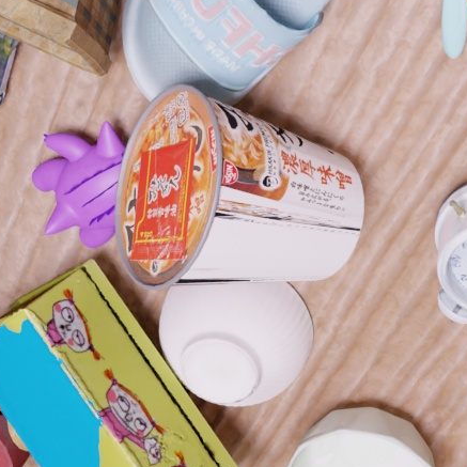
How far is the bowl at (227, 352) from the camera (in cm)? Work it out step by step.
Endpoints: (158, 338), (313, 338)
Actual size ≈ 11.5 cm
Apparent size = 313 − 158 = 155 px
Focal length ≈ 980 px
Depth = focal length × actual size ÷ apparent size = 980 × 11.5 ÷ 155 = 72.7 cm
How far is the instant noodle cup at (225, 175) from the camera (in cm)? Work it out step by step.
Endpoints: (117, 186), (363, 186)
Actual size ≈ 15.4 cm
Apparent size = 363 − 117 = 246 px
Depth = focal length × actual size ÷ apparent size = 980 × 15.4 ÷ 246 = 61.3 cm
